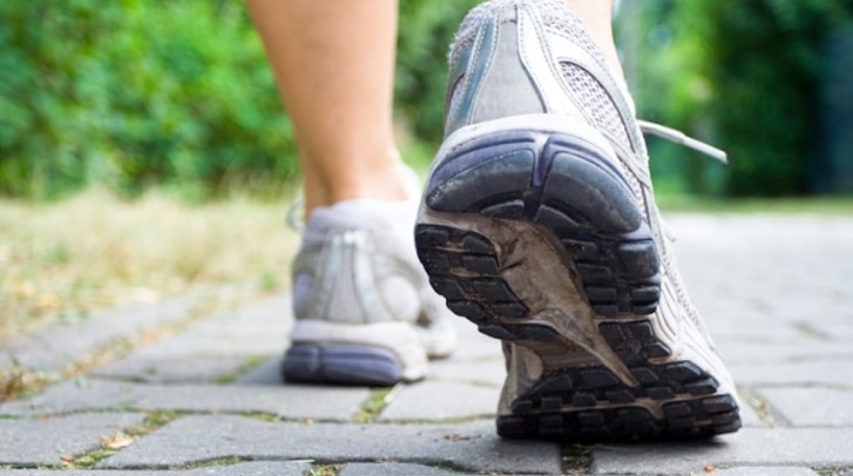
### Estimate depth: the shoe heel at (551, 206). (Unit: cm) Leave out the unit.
60.7

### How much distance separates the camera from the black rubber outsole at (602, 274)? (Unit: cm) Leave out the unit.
62.2

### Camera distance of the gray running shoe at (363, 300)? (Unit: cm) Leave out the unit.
84.4

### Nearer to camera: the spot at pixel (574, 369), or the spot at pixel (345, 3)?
spot at pixel (574, 369)

